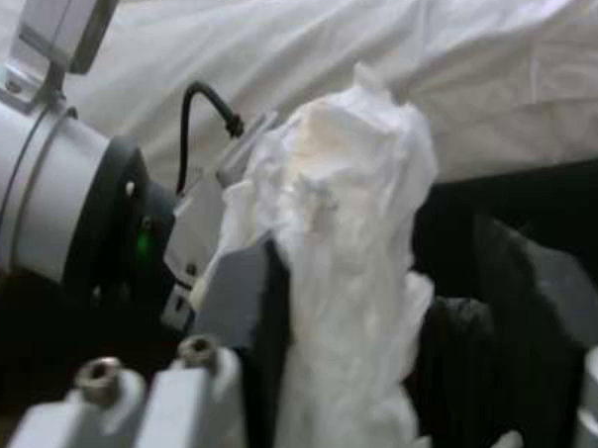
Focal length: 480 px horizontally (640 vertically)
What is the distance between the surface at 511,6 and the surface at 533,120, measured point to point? 11.0 cm.
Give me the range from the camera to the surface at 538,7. 54.3 cm.
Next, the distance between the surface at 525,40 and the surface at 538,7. 3.0 cm.
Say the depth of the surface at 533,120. 58.5 cm.
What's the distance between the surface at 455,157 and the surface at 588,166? 17.5 cm.
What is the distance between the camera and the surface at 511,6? 54.9 cm.
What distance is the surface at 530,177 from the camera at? 61.6 cm.
